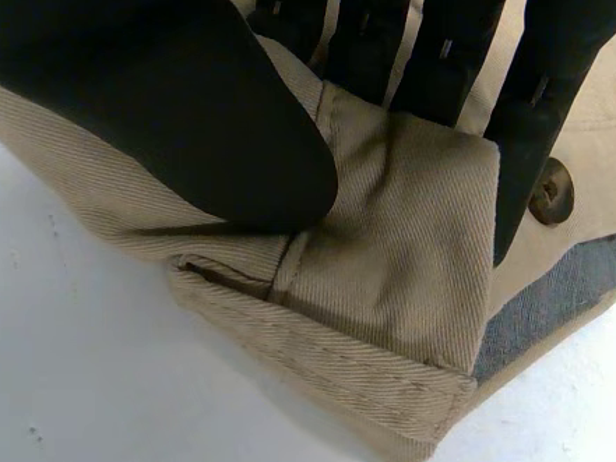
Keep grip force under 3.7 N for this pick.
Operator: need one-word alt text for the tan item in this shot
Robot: Garment
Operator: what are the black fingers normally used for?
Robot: gripping and handling objects
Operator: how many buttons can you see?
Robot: one
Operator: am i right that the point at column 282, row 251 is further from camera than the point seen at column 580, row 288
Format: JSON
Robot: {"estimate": false}
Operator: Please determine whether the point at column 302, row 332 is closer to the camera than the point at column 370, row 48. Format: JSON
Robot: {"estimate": true}
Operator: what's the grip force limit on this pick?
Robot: 3.7 N
